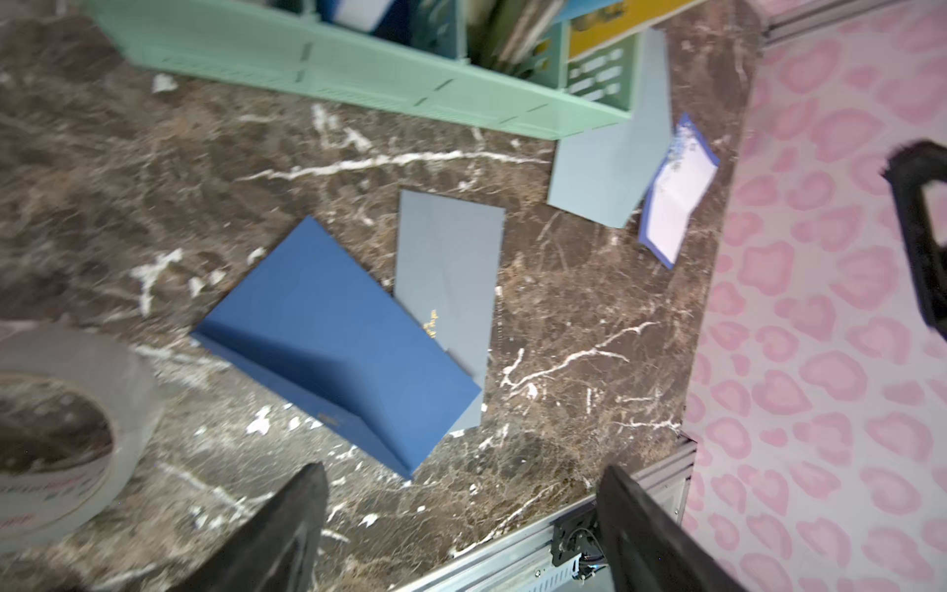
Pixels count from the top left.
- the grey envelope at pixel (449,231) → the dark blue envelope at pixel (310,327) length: 0.139 metres
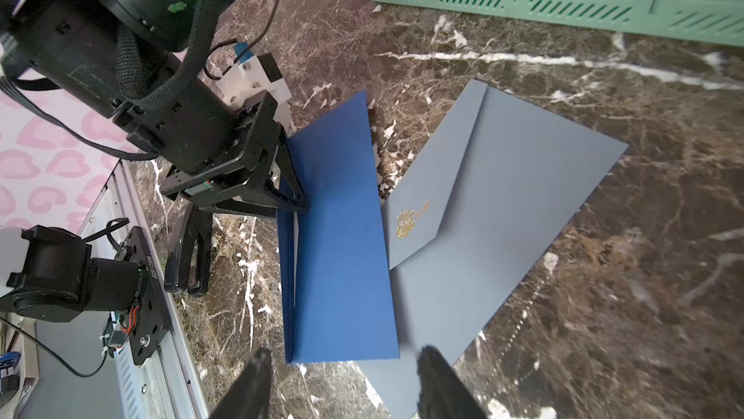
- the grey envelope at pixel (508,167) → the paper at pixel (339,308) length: 0.164 metres
